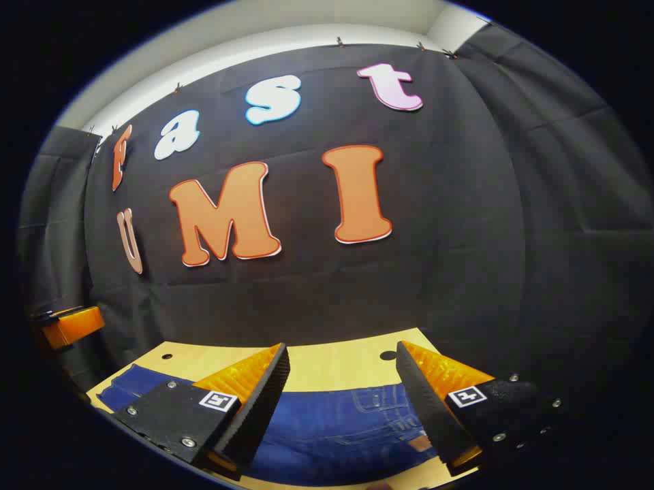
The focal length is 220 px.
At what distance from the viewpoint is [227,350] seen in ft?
2.068

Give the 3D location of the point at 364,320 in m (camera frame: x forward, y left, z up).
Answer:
(0.641, -0.118, -0.268)

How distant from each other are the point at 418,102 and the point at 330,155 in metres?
0.372

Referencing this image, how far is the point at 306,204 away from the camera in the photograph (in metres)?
0.585

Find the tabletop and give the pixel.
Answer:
(387,355)

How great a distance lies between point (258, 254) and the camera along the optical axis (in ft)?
2.015

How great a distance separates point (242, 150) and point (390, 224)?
0.504 meters

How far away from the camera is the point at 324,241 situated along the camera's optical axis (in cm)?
60.3

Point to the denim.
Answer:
(334, 425)

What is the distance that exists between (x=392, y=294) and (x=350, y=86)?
2.504 ft

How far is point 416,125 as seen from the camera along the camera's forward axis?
523 millimetres

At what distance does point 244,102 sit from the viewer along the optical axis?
542 millimetres

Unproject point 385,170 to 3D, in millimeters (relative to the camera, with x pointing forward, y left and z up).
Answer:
(553, -158, 233)

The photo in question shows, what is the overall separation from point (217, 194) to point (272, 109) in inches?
13.70

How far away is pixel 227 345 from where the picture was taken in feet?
2.246

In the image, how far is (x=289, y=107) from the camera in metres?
0.540
